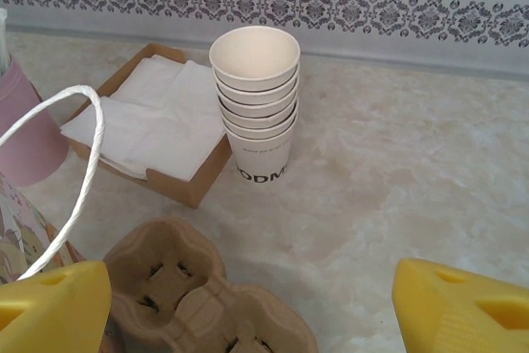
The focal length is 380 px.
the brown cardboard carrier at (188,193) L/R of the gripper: left
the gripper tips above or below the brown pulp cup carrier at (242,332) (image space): above
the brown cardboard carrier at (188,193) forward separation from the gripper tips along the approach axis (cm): 30.5
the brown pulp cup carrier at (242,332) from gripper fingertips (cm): 29.0
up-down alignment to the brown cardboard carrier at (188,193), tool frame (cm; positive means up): -18.4
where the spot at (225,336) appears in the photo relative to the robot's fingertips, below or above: below
